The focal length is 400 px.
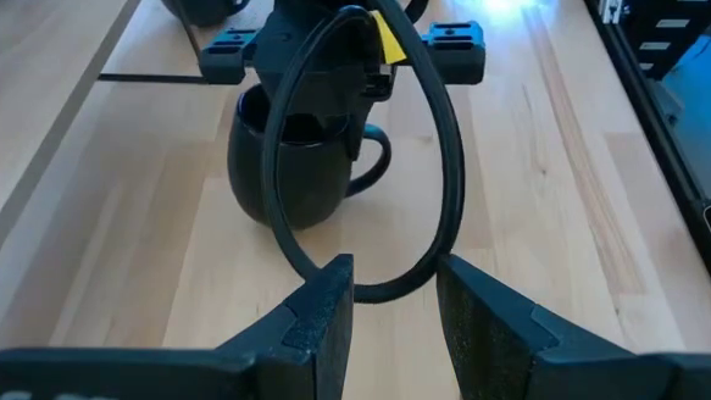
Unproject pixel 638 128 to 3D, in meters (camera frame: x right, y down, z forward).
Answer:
(0.314, -0.079, 0.432)

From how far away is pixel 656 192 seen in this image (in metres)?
0.389

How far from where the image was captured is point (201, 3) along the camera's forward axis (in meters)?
0.491

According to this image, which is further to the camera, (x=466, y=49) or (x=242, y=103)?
(x=242, y=103)

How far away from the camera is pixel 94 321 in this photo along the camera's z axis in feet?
1.083

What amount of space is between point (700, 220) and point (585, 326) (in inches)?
6.30

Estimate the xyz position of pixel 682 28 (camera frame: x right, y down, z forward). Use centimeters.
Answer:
(53.3, -27.9, 63.4)

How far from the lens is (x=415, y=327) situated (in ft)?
1.065

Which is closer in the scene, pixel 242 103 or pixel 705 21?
pixel 242 103

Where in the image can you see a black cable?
[449,170]

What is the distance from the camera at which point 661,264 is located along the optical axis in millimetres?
350

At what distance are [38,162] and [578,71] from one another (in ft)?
1.780

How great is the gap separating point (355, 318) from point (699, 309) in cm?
29.1

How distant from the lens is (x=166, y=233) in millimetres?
372

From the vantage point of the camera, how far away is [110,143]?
1.407 ft

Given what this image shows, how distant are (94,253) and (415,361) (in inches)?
11.93

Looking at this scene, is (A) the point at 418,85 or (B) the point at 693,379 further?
(A) the point at 418,85

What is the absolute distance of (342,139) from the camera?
294 millimetres
